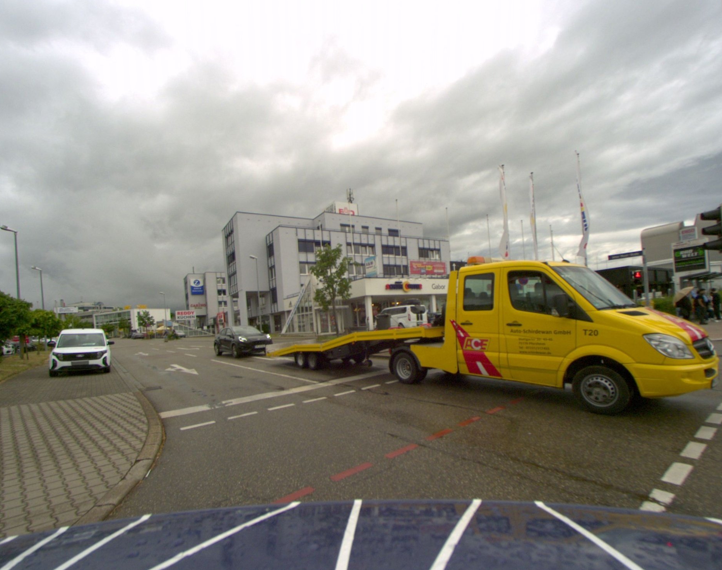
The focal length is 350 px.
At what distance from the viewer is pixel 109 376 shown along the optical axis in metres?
13.1

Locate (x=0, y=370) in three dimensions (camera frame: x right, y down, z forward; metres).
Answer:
(-15.51, 3.70, 14.80)

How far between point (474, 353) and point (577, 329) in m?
1.66

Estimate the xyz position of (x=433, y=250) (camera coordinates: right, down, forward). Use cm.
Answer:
(1248, -561, 6114)

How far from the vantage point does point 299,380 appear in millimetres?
9576

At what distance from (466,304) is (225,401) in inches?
212

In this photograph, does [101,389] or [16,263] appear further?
[16,263]

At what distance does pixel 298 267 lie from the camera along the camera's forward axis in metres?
46.9

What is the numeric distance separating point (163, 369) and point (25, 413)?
7801 mm

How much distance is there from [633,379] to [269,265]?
4850 cm

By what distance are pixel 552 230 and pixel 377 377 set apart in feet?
166

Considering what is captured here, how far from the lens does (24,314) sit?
13624 mm

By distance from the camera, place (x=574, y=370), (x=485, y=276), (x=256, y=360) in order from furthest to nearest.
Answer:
1. (x=256, y=360)
2. (x=485, y=276)
3. (x=574, y=370)

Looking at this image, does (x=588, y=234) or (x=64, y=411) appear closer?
(x=64, y=411)

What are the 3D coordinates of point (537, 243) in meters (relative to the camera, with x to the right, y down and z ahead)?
(11.28, -2.57, 22.92)

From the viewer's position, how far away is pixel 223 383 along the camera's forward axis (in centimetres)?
990

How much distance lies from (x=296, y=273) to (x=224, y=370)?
1348 inches

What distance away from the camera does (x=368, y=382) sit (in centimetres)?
864

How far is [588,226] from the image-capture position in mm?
19952

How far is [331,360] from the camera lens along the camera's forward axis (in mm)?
10312

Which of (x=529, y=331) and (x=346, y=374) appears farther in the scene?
(x=346, y=374)

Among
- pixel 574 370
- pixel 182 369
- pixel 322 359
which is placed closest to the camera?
pixel 574 370

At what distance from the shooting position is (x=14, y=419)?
256 inches
